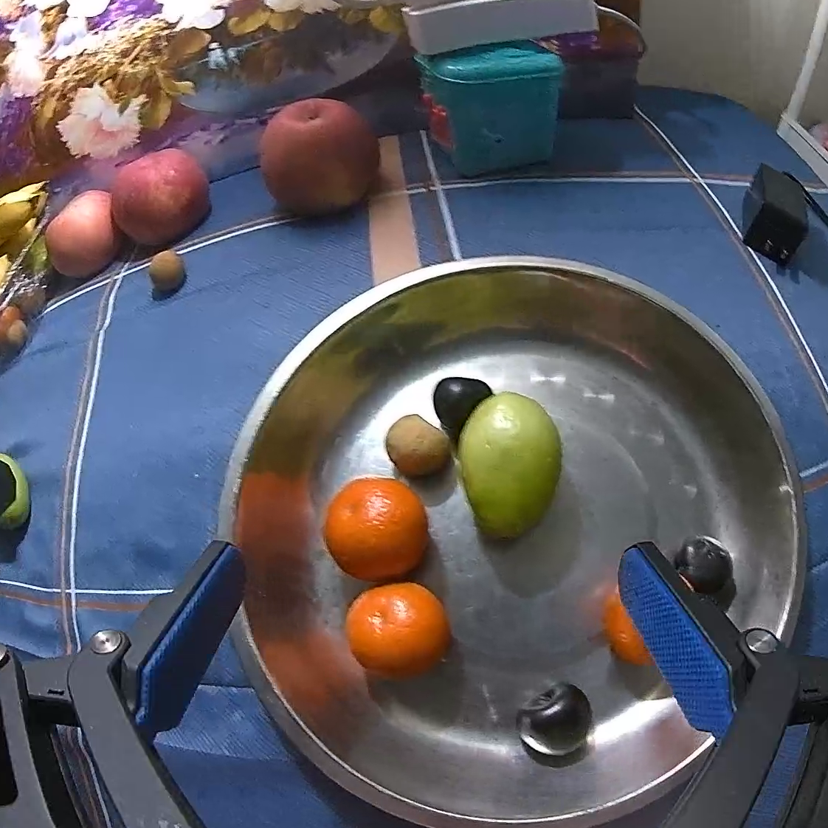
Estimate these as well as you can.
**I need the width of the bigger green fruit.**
approx. 0.037 m

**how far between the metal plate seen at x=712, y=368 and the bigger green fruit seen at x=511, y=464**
approx. 0.104 m

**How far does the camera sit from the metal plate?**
approx. 0.169 m

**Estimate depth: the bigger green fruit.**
approx. 0.152 m

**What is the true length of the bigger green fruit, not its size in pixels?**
approx. 0.053 m

